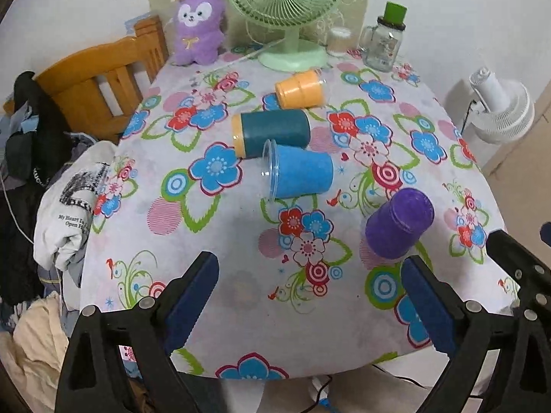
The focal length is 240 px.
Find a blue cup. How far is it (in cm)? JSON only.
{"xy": [300, 174], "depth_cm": 27.2}
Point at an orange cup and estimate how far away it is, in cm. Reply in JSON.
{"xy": [300, 94], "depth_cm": 37.6}
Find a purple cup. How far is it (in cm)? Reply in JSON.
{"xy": [397, 227], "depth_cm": 22.8}
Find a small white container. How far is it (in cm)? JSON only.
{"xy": [338, 42], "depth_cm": 52.4}
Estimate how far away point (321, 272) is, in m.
0.265
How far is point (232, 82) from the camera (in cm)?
45.3
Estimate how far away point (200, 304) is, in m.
0.086
